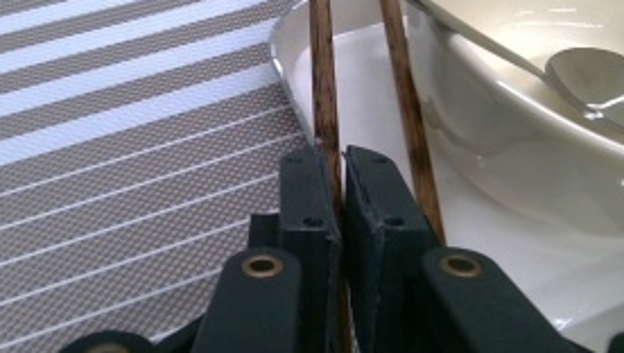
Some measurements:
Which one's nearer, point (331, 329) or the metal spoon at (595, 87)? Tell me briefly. Pretty sure it's point (331, 329).
